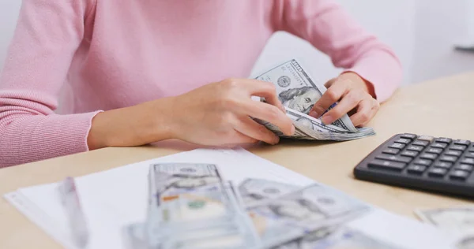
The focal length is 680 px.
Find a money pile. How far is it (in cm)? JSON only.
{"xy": [302, 103], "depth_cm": 85.2}
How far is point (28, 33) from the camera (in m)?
0.860
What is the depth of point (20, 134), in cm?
79.6
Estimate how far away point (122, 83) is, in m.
0.988
